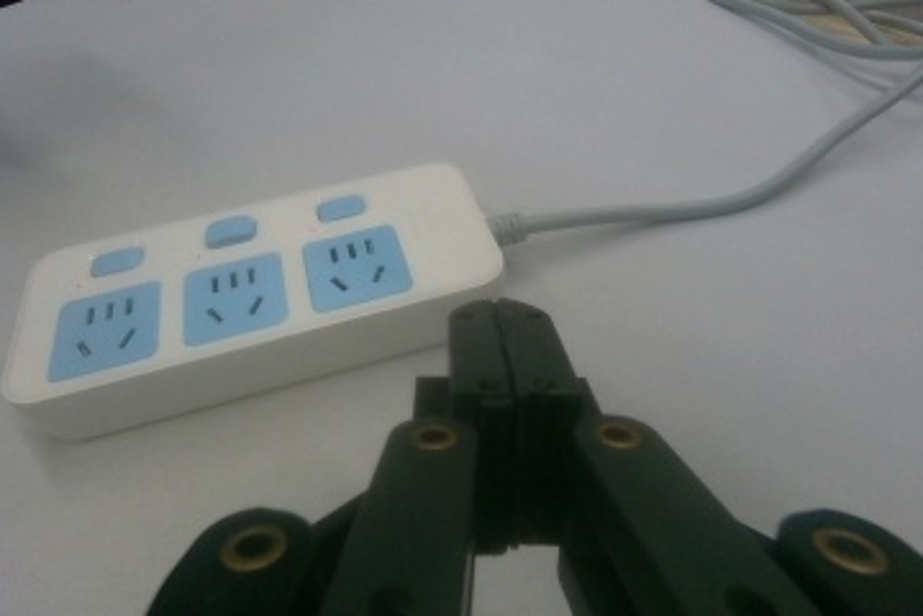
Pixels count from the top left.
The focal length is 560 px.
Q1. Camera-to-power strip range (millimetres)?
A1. 185

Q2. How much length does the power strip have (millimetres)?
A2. 164

